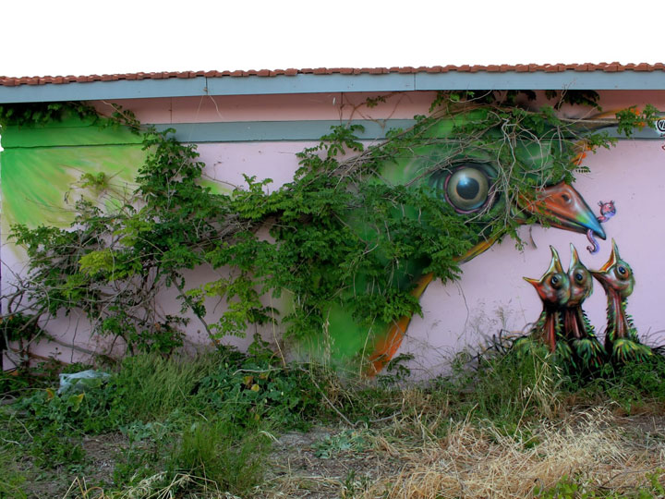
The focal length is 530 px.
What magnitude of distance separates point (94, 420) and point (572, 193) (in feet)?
18.2

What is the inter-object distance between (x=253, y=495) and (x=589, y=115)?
5.30 meters

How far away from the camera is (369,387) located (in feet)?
18.8

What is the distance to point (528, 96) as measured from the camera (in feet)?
19.7

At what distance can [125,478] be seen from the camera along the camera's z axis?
12.4 feet

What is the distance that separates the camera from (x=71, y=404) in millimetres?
5019

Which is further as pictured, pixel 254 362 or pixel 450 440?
pixel 254 362

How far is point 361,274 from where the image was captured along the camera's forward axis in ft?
20.0

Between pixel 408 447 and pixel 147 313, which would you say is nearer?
pixel 408 447

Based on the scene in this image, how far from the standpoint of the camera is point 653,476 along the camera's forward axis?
3482 mm

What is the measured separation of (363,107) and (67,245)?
3.83 m

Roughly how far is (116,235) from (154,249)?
1.89ft

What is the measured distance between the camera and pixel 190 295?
596cm

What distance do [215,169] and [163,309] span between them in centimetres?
182

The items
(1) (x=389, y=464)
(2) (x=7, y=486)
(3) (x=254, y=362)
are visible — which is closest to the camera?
(2) (x=7, y=486)

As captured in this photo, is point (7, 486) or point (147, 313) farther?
point (147, 313)

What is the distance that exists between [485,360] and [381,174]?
2.44 m

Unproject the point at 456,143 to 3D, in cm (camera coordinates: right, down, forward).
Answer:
(145, -123, 606)

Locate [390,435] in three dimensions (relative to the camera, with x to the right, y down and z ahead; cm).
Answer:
(52, 165, 465)

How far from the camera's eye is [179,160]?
634 cm

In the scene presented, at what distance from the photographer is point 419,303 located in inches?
242

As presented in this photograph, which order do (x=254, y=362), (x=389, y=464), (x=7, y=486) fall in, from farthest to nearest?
(x=254, y=362), (x=389, y=464), (x=7, y=486)

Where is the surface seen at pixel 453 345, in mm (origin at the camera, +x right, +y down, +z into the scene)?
(1440, 1132, 6167)
